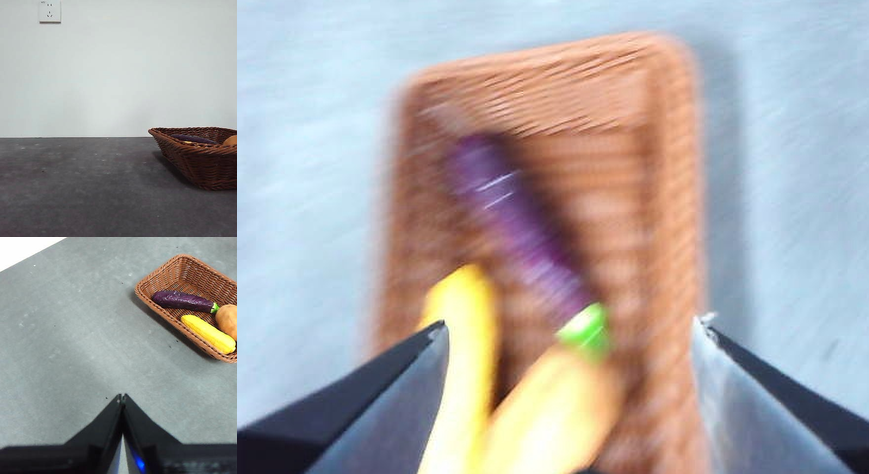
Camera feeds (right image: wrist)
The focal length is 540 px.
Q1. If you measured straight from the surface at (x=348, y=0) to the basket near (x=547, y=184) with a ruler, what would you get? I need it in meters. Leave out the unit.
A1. 0.280

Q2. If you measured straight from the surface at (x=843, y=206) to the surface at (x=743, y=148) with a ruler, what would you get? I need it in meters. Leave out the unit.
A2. 0.068

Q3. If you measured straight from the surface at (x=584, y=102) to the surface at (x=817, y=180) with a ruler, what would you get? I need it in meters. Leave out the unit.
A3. 0.148

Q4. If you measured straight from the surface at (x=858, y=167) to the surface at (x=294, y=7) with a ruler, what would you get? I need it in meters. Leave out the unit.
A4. 0.498

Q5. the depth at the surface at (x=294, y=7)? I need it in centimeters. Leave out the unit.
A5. 51.4

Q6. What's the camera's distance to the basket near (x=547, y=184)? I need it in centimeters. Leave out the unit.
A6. 36.4

